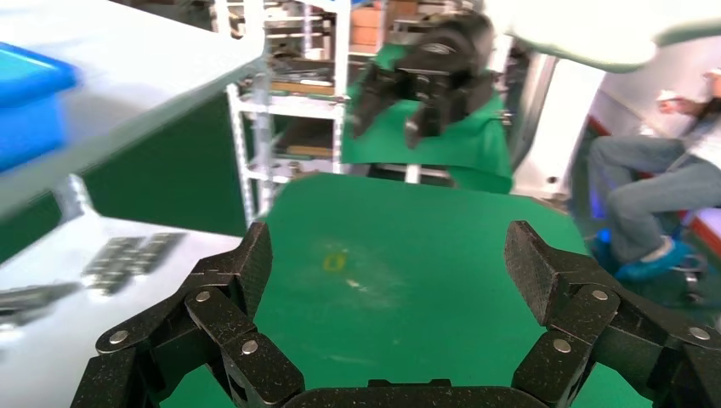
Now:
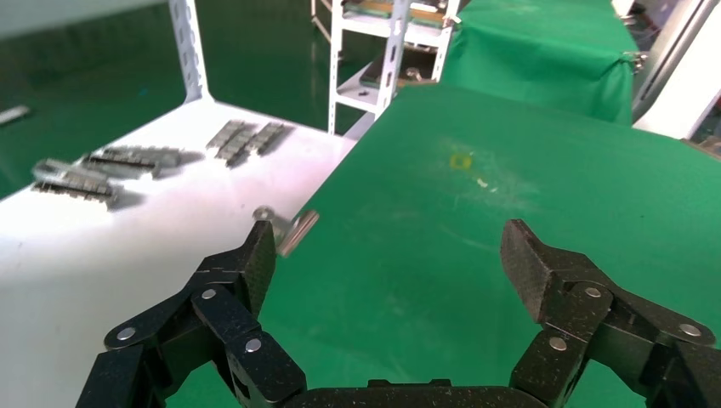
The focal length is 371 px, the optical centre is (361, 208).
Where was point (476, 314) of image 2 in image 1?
out of view
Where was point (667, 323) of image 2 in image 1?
on the gripper
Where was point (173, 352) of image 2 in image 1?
on the gripper
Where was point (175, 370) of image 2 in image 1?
on the gripper
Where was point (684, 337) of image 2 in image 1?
on the gripper
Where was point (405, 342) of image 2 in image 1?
out of view
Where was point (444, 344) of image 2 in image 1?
out of view
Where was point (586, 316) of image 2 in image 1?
on the gripper
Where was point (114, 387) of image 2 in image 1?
on the gripper
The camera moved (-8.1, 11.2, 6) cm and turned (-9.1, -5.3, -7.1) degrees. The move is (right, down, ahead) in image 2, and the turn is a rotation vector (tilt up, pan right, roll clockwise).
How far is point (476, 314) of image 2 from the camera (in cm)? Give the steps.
Same point in image 1: out of view, so can't triangulate
Depth ~ 35.0 cm
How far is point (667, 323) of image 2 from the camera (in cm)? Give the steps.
Same point in image 1: it moves with the camera, so can't triangulate
Depth ~ 9.6 cm
